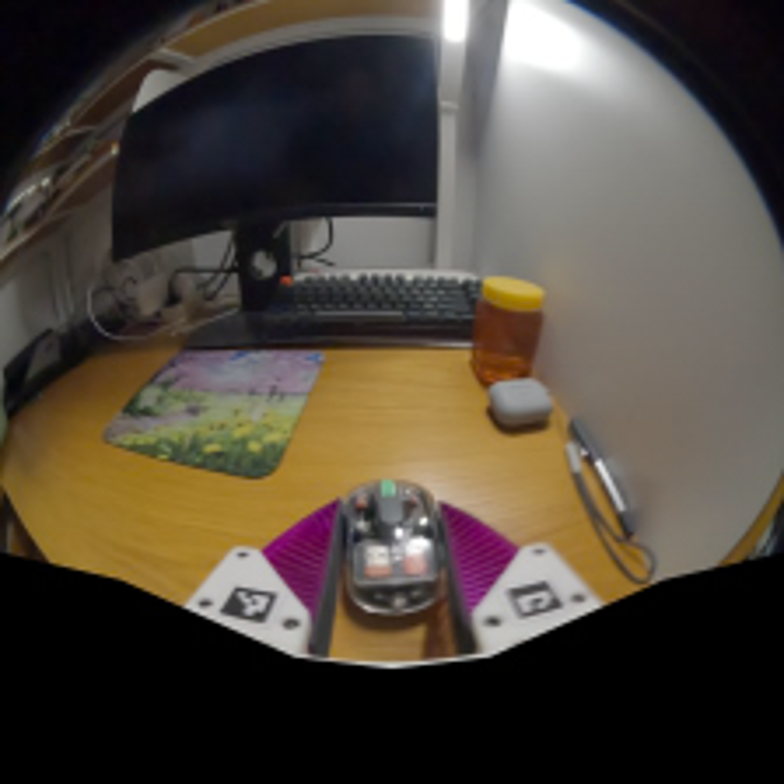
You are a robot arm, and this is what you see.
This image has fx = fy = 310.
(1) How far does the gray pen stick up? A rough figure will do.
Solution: 16 mm
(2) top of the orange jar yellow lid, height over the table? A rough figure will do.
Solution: 116 mm
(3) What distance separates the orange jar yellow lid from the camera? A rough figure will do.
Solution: 293 mm
